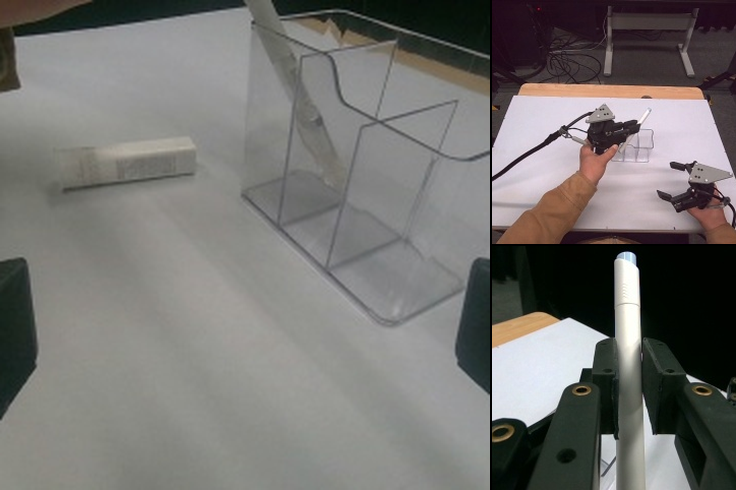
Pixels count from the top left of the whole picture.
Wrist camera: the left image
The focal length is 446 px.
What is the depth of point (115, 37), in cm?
53.5
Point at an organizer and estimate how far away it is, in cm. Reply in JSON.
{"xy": [421, 153], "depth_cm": 15.3}
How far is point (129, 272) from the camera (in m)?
0.23
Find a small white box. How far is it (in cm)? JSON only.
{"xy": [127, 162], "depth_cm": 27.9}
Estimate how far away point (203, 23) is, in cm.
59.0
